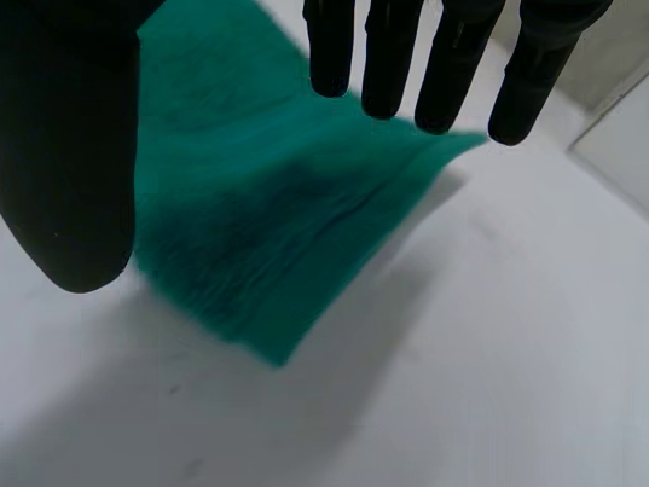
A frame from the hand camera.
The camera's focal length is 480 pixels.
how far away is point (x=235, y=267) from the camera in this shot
Approximately 18.2cm
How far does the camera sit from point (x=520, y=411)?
Approximately 20.3cm
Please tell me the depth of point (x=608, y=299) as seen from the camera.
Approximately 29.9cm
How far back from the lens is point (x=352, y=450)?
Approximately 15.6cm
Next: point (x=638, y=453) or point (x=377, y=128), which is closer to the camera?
Point (x=638, y=453)
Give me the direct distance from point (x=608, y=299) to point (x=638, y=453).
Approximately 10.6cm
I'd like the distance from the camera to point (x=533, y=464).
Approximately 18.7cm
